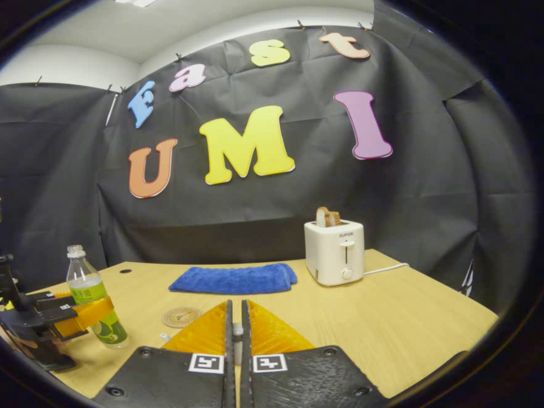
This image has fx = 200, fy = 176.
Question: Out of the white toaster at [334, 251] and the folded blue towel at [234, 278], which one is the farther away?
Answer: It would be the folded blue towel.

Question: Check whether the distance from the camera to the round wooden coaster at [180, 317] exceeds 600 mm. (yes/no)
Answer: no

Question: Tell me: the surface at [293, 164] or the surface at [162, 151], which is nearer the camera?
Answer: It looks like the surface at [293, 164] is nearer.

